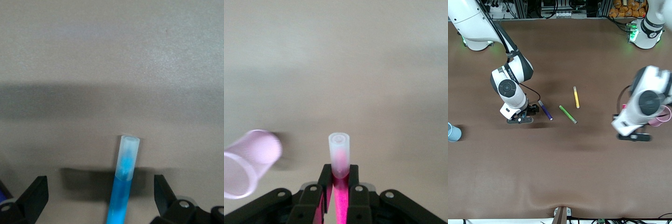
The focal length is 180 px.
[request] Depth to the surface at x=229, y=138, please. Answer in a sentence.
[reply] That's 40.6 centimeters.
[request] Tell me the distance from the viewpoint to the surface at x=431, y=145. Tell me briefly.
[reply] Maybe 33.0 centimeters.
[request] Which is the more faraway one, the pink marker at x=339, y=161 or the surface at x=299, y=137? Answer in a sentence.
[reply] The surface at x=299, y=137 is farther.
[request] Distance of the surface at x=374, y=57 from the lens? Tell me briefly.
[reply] Depth: 30.0 centimeters.
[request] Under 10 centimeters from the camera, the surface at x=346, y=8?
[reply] No.
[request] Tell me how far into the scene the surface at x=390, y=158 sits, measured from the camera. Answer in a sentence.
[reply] The depth is 35.3 centimeters.
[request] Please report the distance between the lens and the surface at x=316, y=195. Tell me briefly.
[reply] 11.2 centimeters or so.
